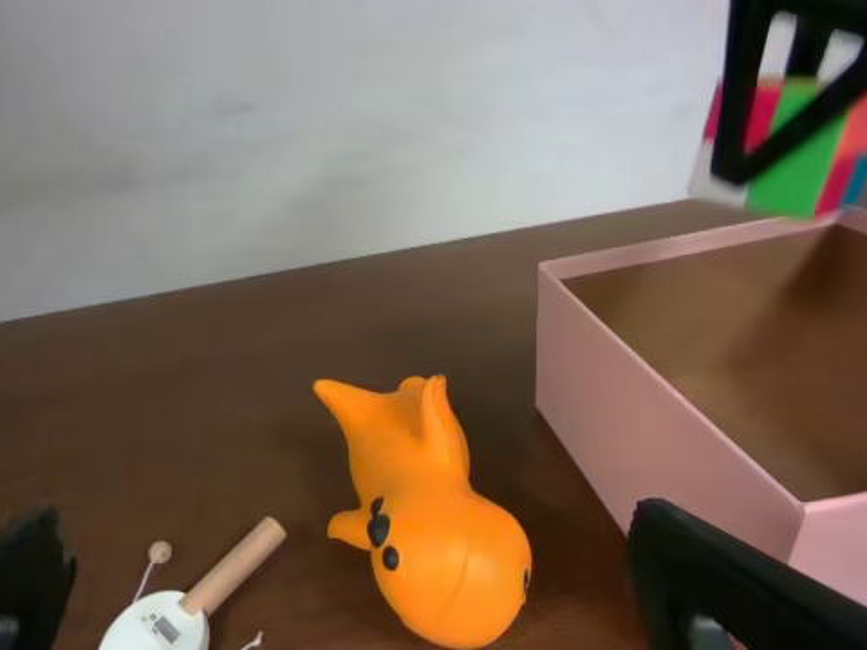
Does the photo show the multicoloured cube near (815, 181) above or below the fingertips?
above
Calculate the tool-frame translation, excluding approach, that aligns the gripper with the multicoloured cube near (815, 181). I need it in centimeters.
right by 17.7 / up by 2.4
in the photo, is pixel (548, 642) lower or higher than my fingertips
lower
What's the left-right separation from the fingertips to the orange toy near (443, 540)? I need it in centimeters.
right by 3.4
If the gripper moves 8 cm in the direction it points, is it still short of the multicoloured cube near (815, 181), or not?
yes
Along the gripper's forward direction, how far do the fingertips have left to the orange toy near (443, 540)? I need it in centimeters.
9.4
